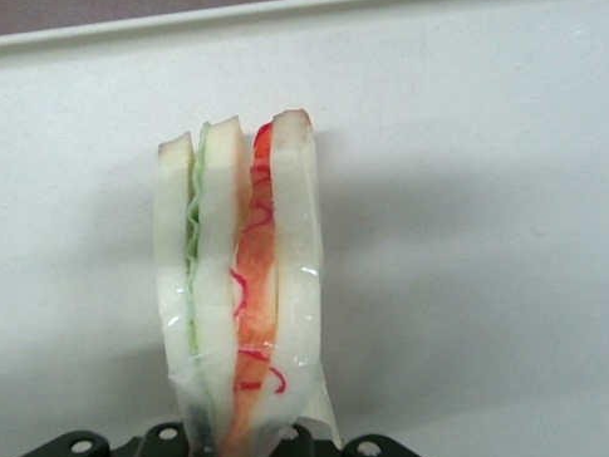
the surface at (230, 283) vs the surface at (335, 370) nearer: the surface at (230, 283)
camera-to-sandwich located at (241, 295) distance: 11.7 cm
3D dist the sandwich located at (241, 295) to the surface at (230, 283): 0.4 cm
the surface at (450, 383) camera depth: 23.3 cm
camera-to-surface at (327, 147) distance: 20.5 cm
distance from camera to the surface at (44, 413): 20.9 cm
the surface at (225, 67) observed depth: 19.4 cm
